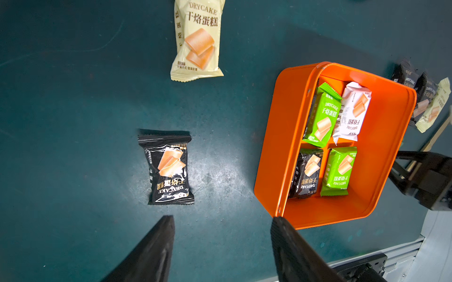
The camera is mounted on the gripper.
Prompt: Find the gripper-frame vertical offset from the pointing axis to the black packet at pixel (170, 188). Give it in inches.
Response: down 1.5

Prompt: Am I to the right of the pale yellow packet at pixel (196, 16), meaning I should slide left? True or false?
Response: true

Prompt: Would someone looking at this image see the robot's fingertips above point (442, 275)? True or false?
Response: true

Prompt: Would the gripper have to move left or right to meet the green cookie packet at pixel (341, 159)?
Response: right

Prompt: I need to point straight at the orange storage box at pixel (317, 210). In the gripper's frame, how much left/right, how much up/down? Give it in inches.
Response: right 5.5, then down 4.3

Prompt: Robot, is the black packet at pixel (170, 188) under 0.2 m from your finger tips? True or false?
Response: true

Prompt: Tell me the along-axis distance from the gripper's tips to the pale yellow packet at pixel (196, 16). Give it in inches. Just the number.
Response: 4.3

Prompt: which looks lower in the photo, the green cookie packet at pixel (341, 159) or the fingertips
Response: the fingertips

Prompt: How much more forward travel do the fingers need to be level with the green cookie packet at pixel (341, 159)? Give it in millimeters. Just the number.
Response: 145

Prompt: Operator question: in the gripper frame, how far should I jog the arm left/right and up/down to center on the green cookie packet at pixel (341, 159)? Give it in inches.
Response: right 7.3, then down 2.1

